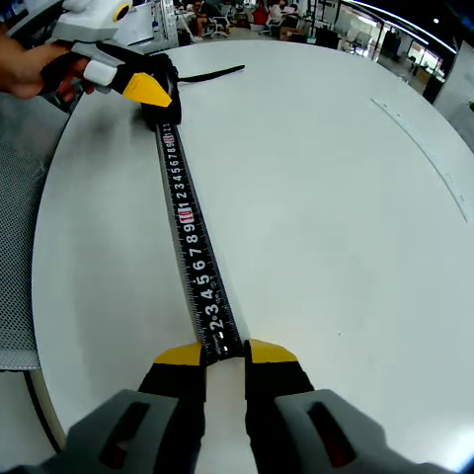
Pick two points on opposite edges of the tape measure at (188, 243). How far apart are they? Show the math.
Actual size ≈ 2.4 cm
Edge pixels: (176, 247), (209, 237)
Size in the image = √((209 - 176)² + (247 - 237)²) = 34 px
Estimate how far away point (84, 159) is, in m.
0.203
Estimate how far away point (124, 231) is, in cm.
16.1
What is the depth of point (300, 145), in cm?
19.5
